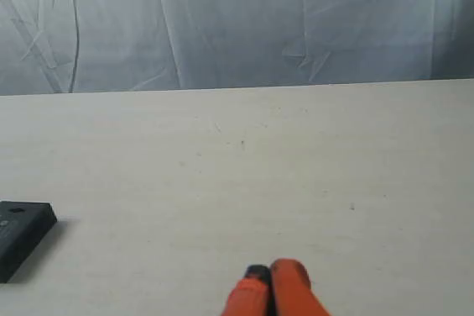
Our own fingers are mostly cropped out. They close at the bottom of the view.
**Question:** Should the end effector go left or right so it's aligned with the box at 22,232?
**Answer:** Left

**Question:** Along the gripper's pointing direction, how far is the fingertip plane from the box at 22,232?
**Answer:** 23.8 centimeters

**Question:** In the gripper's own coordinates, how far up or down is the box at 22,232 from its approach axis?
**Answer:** 9.7 centimeters down

